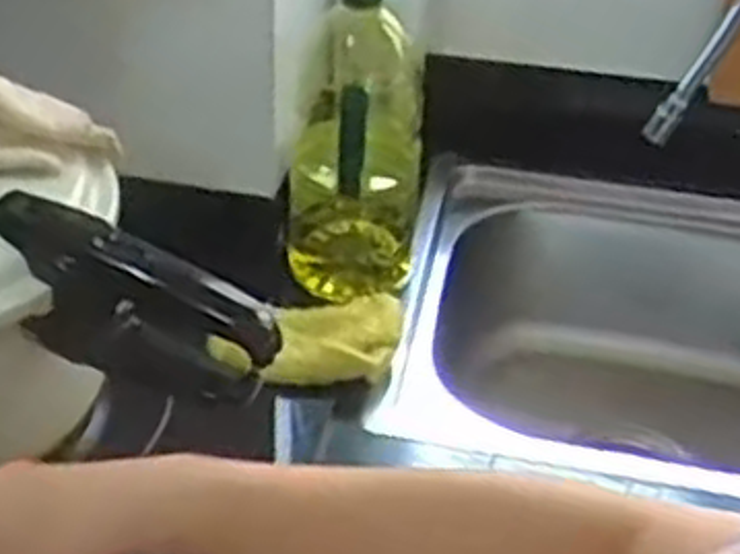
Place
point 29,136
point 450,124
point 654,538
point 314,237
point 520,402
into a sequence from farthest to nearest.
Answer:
point 520,402, point 450,124, point 314,237, point 29,136, point 654,538

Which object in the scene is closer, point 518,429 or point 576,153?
point 518,429

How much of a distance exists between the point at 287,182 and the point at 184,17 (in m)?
0.16

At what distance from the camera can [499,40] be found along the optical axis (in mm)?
1500

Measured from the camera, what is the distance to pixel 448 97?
4.084ft

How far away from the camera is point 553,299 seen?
138.8 centimetres

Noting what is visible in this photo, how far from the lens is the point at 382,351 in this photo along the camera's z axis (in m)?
1.03

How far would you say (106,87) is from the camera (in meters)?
1.12

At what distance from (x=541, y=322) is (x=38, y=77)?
0.60 metres

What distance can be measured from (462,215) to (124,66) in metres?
0.40

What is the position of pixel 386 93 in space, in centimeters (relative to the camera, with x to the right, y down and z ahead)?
(1.3, -15.7, 109.0)

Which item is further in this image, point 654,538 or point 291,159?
point 291,159

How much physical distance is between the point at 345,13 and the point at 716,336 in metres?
0.60

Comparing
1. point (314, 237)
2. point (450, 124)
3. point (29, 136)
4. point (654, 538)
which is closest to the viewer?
point (654, 538)

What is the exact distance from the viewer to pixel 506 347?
1.41 meters

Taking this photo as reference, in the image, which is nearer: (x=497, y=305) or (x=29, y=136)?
(x=29, y=136)

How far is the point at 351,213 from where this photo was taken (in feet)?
3.69

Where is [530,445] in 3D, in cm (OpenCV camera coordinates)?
(13.0, 13.8, 104.8)

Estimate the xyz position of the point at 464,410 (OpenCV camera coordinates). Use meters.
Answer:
(0.080, 0.115, 1.097)

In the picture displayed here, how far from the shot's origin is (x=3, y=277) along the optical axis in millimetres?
744

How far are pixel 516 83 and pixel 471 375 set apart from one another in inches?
13.32

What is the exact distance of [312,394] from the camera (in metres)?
1.02

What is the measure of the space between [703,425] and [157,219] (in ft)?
2.19
